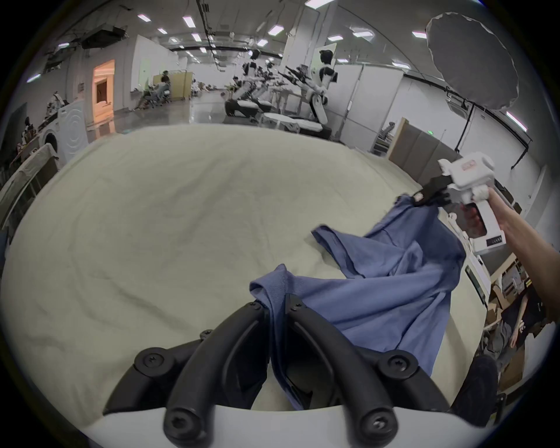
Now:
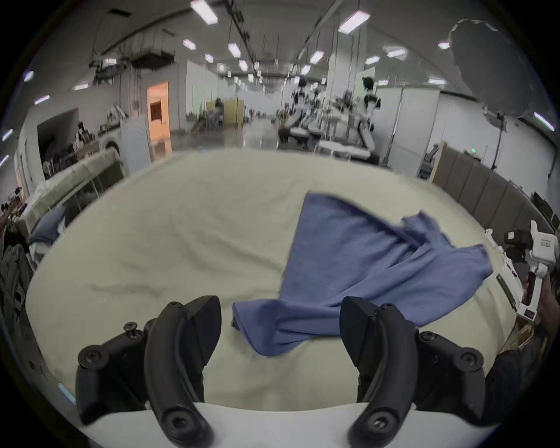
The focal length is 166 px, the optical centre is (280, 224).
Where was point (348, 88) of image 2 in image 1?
[305, 62]
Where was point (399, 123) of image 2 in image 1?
[355, 99]
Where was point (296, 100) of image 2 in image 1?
[246, 71]
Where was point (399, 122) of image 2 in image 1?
[355, 98]
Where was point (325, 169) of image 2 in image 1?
[263, 143]
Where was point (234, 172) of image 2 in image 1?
[149, 155]
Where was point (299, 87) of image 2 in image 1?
[252, 58]
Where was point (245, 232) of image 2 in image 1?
[134, 250]
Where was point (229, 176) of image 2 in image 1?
[141, 161]
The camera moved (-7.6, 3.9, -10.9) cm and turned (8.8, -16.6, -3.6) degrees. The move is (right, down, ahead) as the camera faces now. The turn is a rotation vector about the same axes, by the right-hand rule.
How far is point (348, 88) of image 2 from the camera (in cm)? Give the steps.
Match in image 1: (305, 62)
Lens distortion: too large to triangulate
Depth by eye ≈ 410.7 cm
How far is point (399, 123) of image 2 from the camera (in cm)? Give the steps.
Match in image 1: (355, 99)
Lens distortion: too large to triangulate
Depth by eye ≈ 231.9 cm
